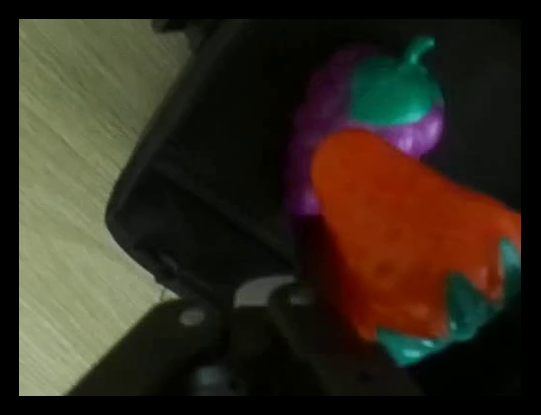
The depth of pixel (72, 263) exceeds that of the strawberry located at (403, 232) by 6 inches.
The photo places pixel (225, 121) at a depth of 11 inches.
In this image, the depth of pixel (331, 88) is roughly 10 inches.
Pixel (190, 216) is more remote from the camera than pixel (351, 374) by 7 inches.
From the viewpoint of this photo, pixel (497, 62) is 10 inches away.
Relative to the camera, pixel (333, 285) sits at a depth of 5 inches.
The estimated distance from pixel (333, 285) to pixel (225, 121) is 6 inches.
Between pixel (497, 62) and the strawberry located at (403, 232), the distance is 6 inches.
